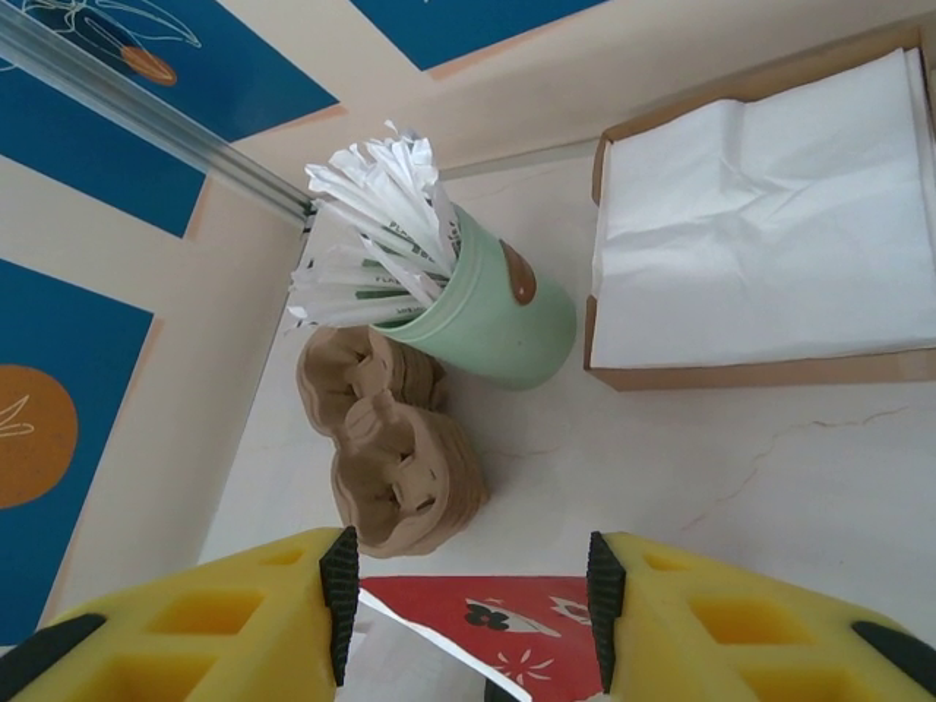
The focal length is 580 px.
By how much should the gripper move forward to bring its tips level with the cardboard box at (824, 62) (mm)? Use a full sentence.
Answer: Counting only the direction the gripper points, the cardboard box at (824, 62) is ahead of the jaw tips by 359 mm.
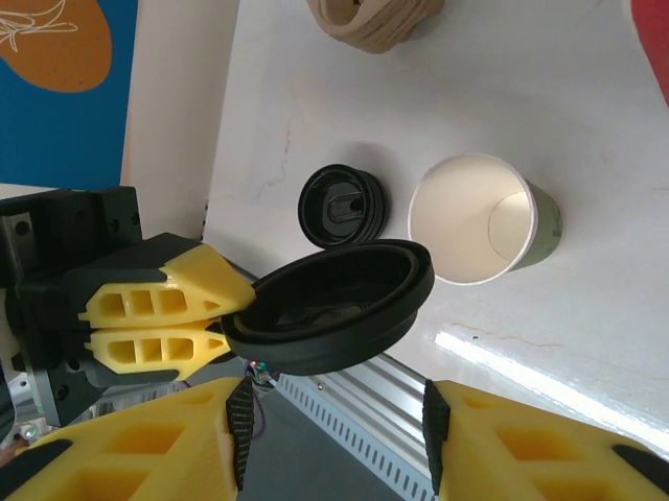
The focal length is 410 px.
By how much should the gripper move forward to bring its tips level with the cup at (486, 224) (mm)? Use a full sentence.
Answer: Counting only the direction the gripper points, the cup at (486, 224) is ahead of the jaw tips by 266 mm.
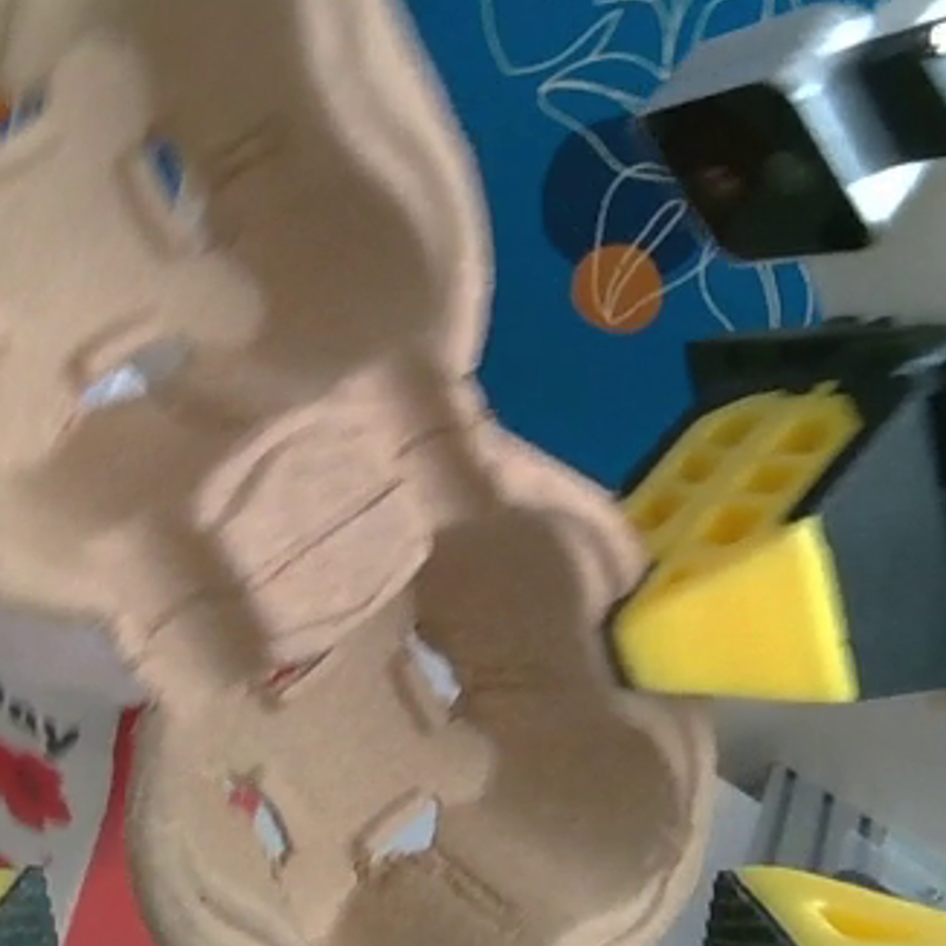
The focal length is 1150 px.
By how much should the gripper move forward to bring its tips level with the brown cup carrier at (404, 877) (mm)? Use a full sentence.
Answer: Counting only the direction the gripper points, the brown cup carrier at (404, 877) is ahead of the jaw tips by 99 mm.
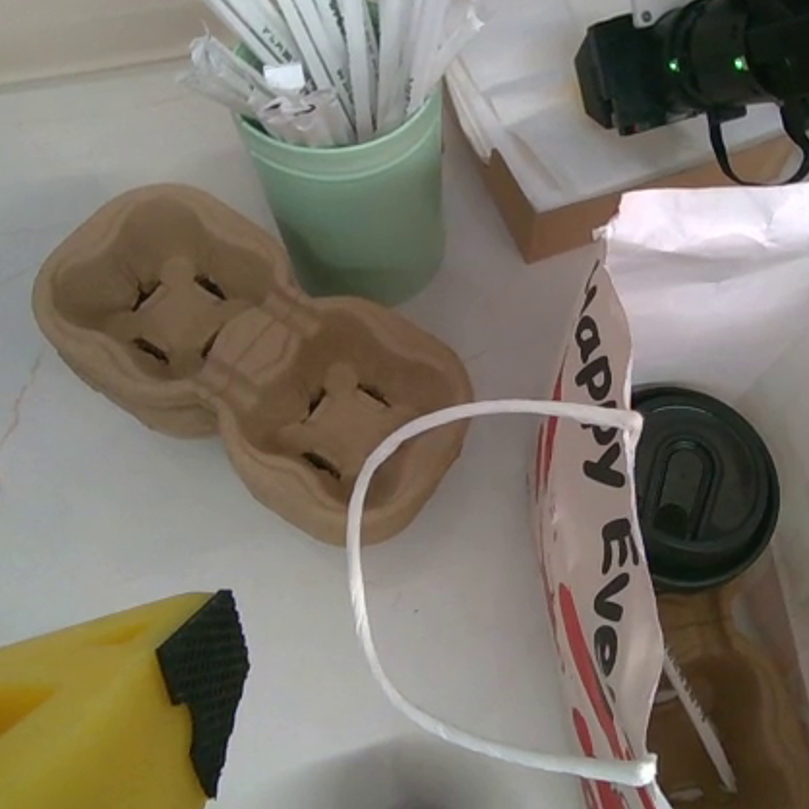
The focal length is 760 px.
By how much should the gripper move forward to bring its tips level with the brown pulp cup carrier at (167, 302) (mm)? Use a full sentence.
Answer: Counting only the direction the gripper points, the brown pulp cup carrier at (167, 302) is ahead of the jaw tips by 303 mm.
